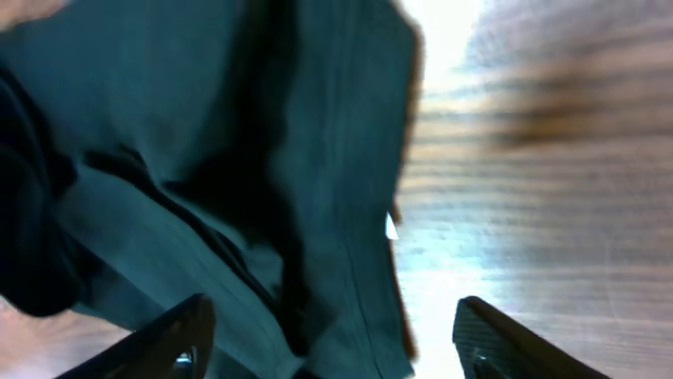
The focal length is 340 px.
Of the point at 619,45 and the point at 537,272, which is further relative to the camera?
the point at 537,272

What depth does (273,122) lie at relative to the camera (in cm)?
15.3

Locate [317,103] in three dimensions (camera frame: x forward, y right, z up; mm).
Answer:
(143, -7, 35)

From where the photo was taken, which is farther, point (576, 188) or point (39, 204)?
point (39, 204)

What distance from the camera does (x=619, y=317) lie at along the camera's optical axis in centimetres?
13.0

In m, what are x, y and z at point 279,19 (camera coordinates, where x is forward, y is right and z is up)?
(0.134, -0.021, 0.066)

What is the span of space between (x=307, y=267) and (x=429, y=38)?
12.2cm

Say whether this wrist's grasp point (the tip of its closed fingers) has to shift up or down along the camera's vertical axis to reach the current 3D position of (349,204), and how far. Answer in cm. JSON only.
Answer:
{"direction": "up", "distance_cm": 2.7}

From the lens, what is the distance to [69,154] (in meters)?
0.211

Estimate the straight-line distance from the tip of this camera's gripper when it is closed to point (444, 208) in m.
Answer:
0.072

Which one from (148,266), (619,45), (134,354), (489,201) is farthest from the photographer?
(148,266)

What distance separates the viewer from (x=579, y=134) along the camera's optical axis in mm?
112

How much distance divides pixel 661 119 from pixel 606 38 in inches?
1.18

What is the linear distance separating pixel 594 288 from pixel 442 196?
67 mm

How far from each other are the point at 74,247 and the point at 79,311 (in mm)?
66

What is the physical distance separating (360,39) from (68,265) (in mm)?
254

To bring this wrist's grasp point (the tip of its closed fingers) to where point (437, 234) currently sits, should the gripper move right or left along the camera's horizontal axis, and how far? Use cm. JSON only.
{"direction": "right", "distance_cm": 4.6}

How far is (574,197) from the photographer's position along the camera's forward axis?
0.395 ft

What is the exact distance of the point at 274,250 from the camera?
0.529ft

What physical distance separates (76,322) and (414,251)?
0.398 metres

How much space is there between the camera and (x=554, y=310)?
140 millimetres

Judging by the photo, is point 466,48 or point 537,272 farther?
point 537,272

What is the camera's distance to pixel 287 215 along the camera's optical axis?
172 millimetres

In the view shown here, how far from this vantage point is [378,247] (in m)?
0.162

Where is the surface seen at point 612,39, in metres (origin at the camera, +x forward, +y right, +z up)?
(0.100, 0.082, 0.044)

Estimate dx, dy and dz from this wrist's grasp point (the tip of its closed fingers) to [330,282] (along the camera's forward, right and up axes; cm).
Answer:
(8.5, -0.1, -1.5)

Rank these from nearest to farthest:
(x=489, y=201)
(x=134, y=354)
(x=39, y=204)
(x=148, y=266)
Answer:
1. (x=134, y=354)
2. (x=489, y=201)
3. (x=148, y=266)
4. (x=39, y=204)
